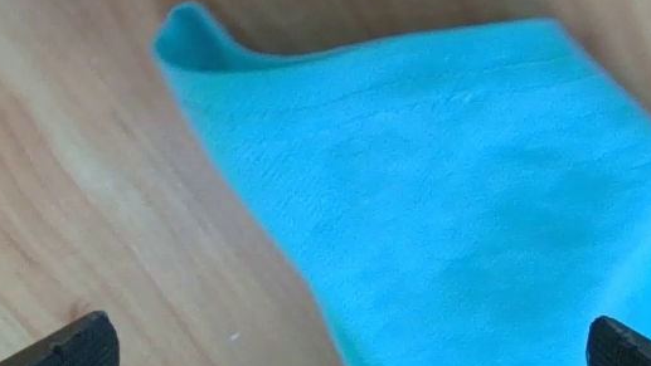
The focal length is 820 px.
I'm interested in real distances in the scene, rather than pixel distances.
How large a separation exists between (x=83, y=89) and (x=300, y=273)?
0.080 metres

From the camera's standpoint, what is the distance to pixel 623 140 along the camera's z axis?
8.63 inches

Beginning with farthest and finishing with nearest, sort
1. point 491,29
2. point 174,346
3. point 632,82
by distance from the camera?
point 174,346 > point 632,82 > point 491,29

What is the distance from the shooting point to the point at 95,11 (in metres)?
0.196

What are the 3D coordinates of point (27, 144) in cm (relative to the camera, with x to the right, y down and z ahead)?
(-7.5, -1.0, 20.9)

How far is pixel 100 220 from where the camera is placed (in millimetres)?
222

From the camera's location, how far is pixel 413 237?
0.224m

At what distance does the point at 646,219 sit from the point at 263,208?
10.9cm

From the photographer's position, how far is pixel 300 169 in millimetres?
209

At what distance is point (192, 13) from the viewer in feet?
0.650

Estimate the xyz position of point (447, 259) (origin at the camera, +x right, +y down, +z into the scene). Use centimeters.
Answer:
(3.4, 2.2, 22.9)

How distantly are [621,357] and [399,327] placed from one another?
0.368ft

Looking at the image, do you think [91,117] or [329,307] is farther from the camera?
[329,307]

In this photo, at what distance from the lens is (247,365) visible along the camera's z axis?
0.252 m

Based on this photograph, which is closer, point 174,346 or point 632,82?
point 632,82

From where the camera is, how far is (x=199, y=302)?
0.784 feet

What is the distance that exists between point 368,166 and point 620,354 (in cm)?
9.7

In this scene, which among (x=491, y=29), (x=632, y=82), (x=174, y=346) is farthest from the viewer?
(x=174, y=346)

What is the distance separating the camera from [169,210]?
0.224m

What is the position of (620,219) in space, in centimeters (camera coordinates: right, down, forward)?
(8.4, 1.0, 22.8)

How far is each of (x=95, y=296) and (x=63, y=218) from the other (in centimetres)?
2.7

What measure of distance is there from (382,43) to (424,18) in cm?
1.6

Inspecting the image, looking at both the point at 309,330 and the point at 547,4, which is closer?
the point at 547,4
